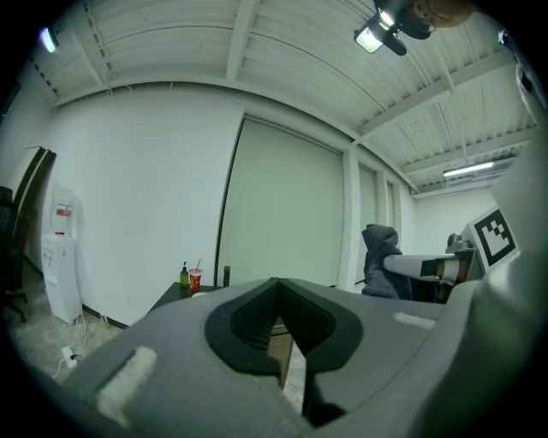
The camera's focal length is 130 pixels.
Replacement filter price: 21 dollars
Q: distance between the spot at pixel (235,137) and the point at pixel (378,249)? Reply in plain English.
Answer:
The distance is about 1.32 m.
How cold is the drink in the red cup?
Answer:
The photo can't show the temperature of anything in the cup, so I can't tell.
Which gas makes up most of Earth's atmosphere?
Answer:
Nitrogen makes up most of Earth's atmosphere.
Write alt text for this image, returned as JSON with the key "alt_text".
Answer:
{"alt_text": "Wide-angle gripper camera view of a white room with a red cup on a dark table and a water dispenser by the wall"}
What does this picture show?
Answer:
A fisheye view from a gripper shows its dark jaws in front of a white-walled room with a water dispenser, a table holding a red cup and a bottle, and a beamed white ceiling with lights.
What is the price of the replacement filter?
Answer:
The replacement filter costs 21 dollars.
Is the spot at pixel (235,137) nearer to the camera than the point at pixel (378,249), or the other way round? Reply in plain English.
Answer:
The nearer one is the point at pixel (378,249).
